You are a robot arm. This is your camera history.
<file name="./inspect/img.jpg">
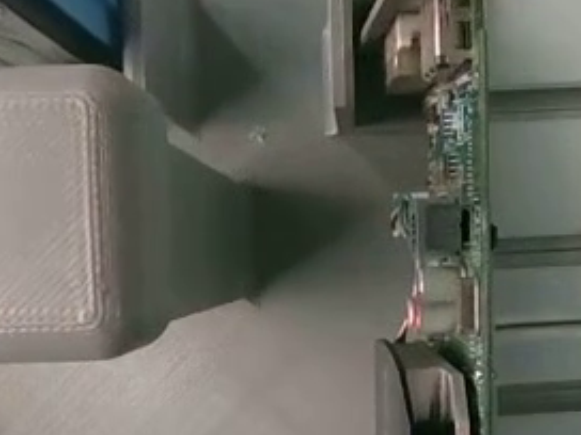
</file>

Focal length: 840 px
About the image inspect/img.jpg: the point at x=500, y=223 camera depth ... 0.221 m
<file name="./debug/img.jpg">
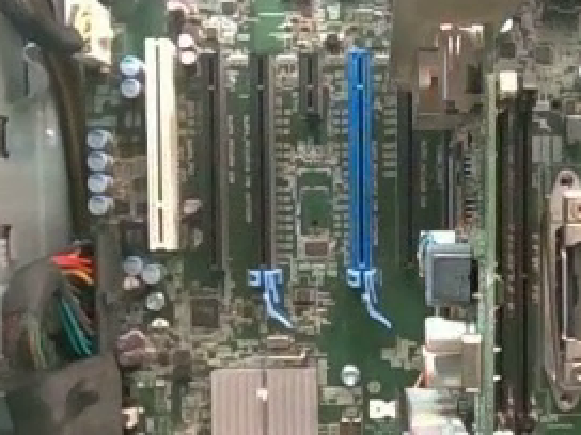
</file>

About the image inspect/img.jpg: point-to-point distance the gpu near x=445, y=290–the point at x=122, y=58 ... 0.090 m
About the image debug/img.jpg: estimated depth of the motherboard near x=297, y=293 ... 0.359 m
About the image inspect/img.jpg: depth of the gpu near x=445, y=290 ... 0.148 m
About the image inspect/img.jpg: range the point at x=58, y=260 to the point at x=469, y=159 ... 0.084 m
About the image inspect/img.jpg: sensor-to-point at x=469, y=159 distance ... 0.146 m
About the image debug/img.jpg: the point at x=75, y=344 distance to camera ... 0.340 m
